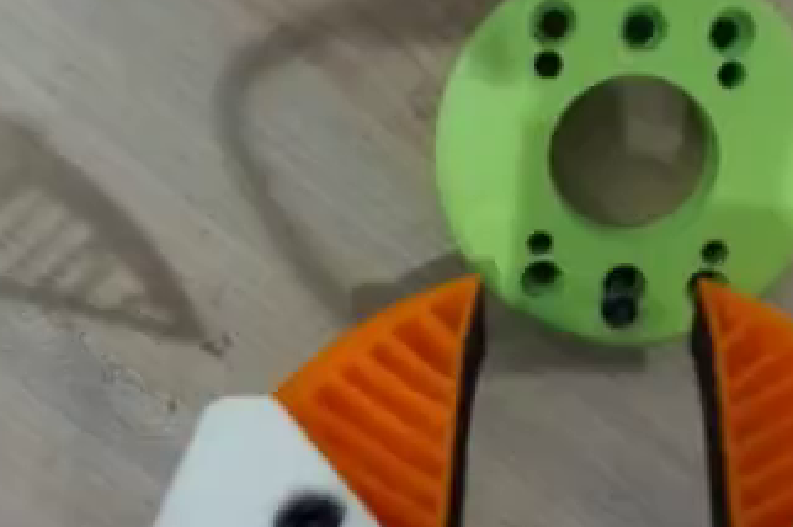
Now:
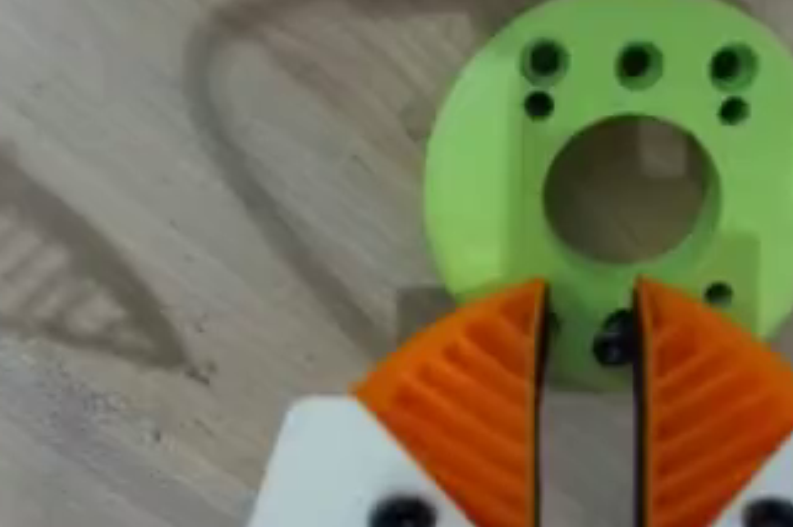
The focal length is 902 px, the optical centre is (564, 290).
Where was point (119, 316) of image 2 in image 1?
[138, 290]
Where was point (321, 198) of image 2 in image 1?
[333, 175]
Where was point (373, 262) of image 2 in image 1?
[382, 237]
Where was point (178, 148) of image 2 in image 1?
[198, 128]
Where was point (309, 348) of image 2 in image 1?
[319, 321]
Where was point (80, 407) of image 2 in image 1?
[99, 378]
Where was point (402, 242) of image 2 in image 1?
[410, 218]
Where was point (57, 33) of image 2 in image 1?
[87, 18]
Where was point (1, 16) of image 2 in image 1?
[34, 1]
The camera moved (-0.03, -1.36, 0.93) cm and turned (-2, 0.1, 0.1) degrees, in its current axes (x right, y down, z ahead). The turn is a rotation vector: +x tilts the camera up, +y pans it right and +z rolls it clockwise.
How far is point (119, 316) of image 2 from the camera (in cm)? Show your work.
Same point in image 1: (138, 290)
Lens distortion: small
Corrected for the turn = (138, 290) rotated by (2, -0.1, -0.1) degrees = (136, 259)
Shift in y = 259 − 316 = -57 px
Pixels from centre = 259 − 290 = -31 px
Depth = (focal length × move down − pixels from centre × move ahead) ÷ shift = (902 × (-1.36) − (-31) × 0.93) ÷ (-57) = (-1226.72 − (-28.83)) ÷ (-57) = -1197.89 ÷ (-57) = 21.0 cm
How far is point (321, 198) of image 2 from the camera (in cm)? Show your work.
Same point in image 1: (333, 175)
Lens distortion: small
Corrected for the turn = (333, 175) rotated by (2, -0.1, -0.1) degrees = (330, 143)
Shift in y = 143 − 198 = -55 px
Pixels from centre = 143 − 290 = -147 px
Depth = (focal length × move down − pixels from centre × move ahead) ÷ shift = (902 × (-1.36) − (-147) × 0.93) ÷ (-55) = (-1226.72 − (-136.71)) ÷ (-55) = -1090.01 ÷ (-55) = 19.8 cm
